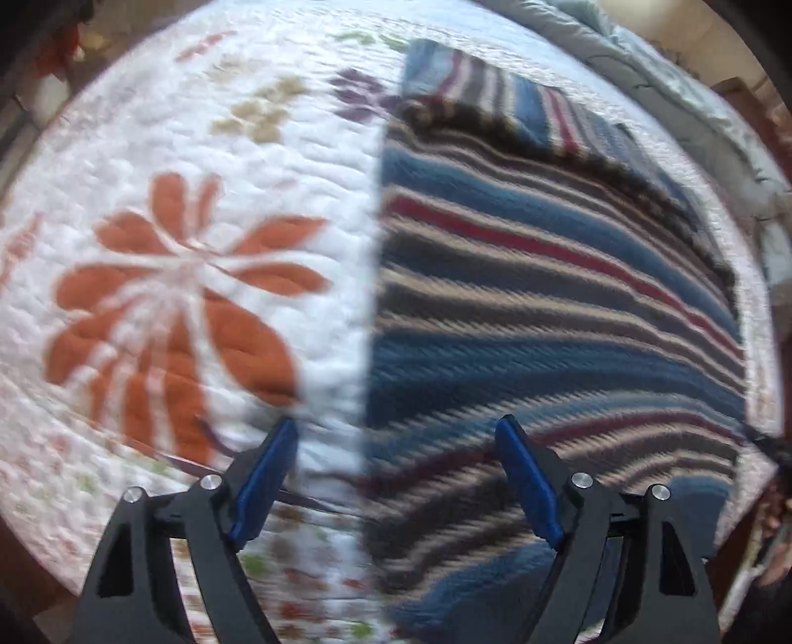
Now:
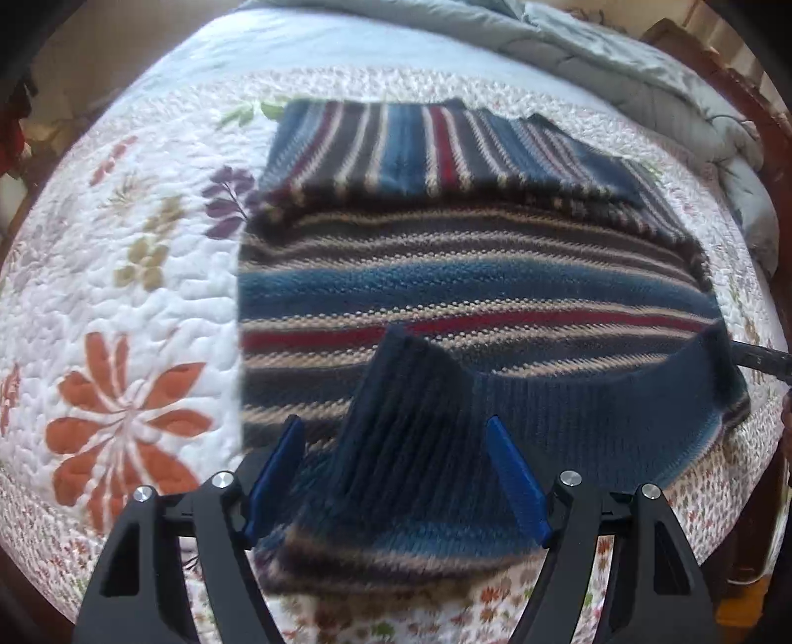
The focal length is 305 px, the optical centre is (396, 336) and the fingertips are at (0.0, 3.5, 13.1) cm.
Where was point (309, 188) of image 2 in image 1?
[458, 106]
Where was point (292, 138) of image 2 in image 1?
[430, 65]
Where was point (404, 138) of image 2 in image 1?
[527, 101]
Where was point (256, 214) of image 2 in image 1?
[406, 108]
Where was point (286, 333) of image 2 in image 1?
[440, 212]
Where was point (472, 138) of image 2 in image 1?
[579, 122]
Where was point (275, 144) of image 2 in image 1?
[408, 65]
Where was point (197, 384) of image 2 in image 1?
[312, 240]
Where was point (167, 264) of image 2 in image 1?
[287, 126]
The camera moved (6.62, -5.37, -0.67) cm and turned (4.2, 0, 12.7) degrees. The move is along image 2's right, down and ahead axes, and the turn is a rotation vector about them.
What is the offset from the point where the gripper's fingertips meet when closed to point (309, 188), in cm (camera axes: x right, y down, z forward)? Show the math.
Match in image 1: (458, 106)
Lens distortion: too large to triangulate
Depth ~ 18.1 cm
Right of the camera ~ -5.8 cm
Down from the camera ~ -9.9 cm
From the fingertips = (right, down, depth) - fingertips = (-5.8, -9.9, 18.1) - (0.0, 3.5, 13.1) = (-5.8, -13.4, 5.0) cm
If I closed now, would that point be between the fingertips? no
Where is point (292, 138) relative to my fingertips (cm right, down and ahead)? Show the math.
Match in image 1: (430, 65)
Lens distortion: too large to triangulate
Depth ~ 21.1 cm
Right of the camera ~ -8.9 cm
Down from the camera ~ -17.0 cm
From the fingertips = (right, down, depth) - fingertips = (-8.9, -17.0, 21.1) - (0.0, 3.5, 13.1) = (-8.9, -20.5, 8.0) cm
If I closed now, would that point be between the fingertips? no
